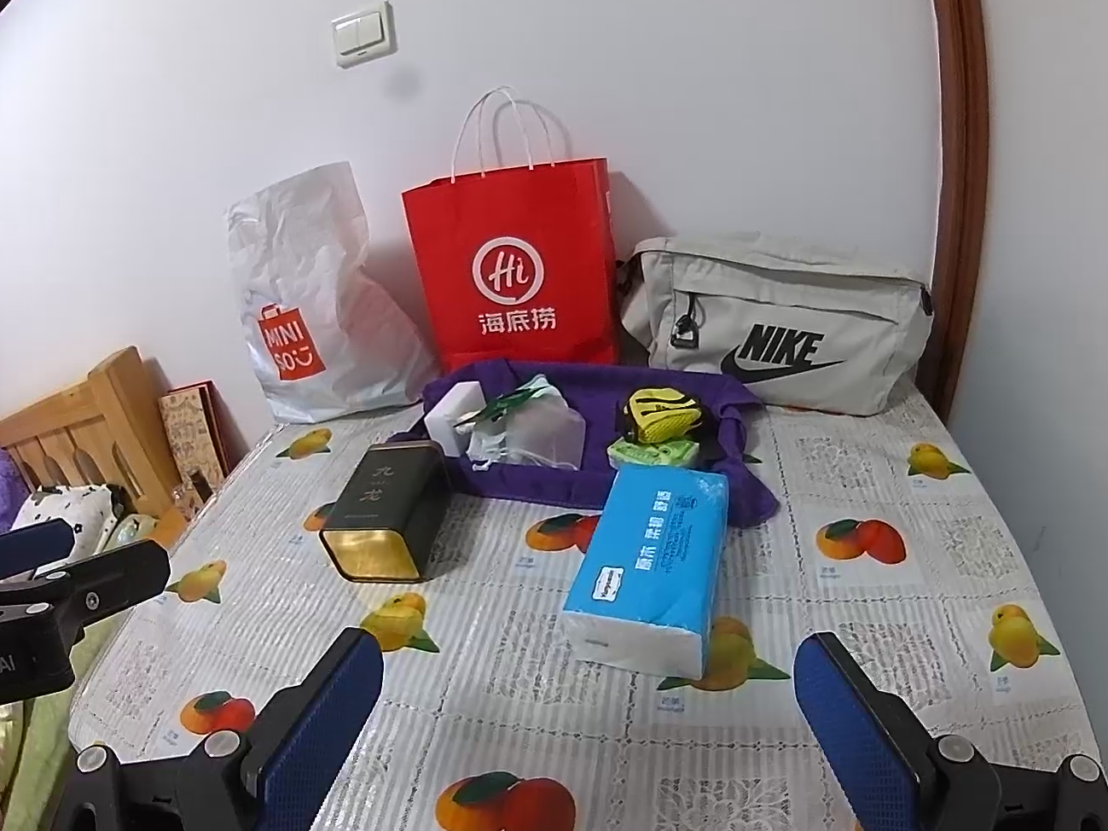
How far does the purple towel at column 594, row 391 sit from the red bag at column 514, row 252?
0.191 m

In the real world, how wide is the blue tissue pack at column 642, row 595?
0.087 m

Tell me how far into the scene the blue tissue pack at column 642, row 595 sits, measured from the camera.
0.316 m

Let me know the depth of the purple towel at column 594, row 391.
0.620 m

